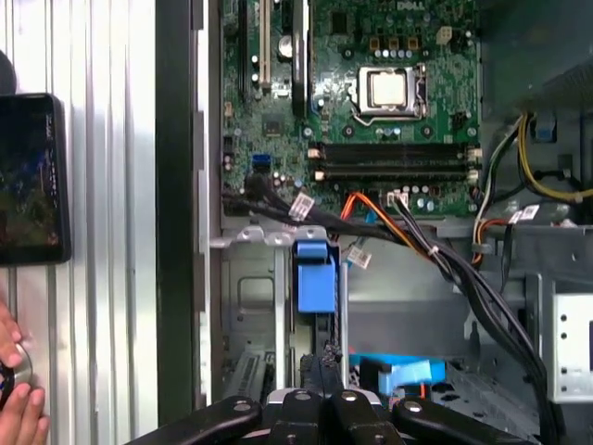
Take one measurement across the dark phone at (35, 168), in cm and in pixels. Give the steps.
Physical size ≈ 16.5 cm
Opposite edges: (35, 94), (35, 263)
Size in pixels = 263 - 94 = 169 px
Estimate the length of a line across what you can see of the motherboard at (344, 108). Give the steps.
Physical size ≈ 24.5 cm
Opposite edges: (222, 108), (479, 108)
Size in pixels = 479 - 222 = 257 px
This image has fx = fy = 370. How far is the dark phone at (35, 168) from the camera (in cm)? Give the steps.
Depth = focal length * physical size / size in pixels = 370 * 16.5 / 169 = 36.1 cm
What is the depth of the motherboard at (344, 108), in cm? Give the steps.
Depth = focal length * physical size / size in pixels = 370 * 24.5 / 257 = 35.3 cm
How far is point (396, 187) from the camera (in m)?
0.343
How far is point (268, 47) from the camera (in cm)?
33.7
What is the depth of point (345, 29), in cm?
34.7
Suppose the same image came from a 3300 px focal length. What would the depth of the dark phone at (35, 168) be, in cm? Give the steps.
Depth = focal length * physical size / size in pixels = 3300 * 16.5 / 169 = 322.2 cm
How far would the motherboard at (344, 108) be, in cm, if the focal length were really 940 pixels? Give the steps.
Depth = focal length * physical size / size in pixels = 940 * 24.5 / 257 = 89.6 cm
